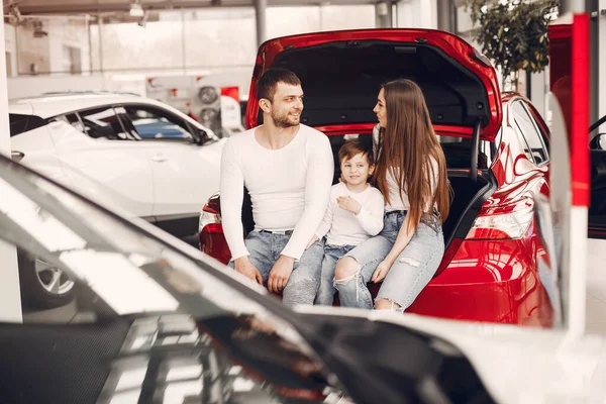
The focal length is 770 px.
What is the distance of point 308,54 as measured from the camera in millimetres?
3609

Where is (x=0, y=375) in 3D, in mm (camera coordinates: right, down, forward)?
(-489, 280, 1244)

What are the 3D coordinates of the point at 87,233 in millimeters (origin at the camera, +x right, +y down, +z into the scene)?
(-327, 48, 1169)

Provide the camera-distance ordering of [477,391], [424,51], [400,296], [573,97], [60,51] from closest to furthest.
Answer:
[477,391], [573,97], [400,296], [424,51], [60,51]

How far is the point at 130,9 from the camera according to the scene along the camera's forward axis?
738 inches

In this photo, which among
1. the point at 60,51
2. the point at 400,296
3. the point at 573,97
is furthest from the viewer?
the point at 60,51

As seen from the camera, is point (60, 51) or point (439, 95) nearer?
point (439, 95)

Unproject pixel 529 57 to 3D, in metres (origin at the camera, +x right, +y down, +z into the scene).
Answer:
(2.62, -1.67, 8.88)

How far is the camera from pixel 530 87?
13.2m

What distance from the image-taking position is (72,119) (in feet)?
20.9

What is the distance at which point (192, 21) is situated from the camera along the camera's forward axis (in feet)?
63.6

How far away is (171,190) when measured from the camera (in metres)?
7.13

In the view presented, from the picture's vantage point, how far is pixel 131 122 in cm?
693

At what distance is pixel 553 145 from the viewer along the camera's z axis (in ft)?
6.89

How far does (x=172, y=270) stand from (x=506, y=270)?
1880 mm

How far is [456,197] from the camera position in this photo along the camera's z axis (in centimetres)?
363

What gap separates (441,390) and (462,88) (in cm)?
275

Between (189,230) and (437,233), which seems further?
(189,230)

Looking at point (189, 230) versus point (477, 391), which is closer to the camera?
point (477, 391)

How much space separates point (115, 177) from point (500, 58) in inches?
192

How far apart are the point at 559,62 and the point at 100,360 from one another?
1389 millimetres

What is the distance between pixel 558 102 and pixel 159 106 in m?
5.45

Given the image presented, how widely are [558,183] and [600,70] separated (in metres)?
8.16
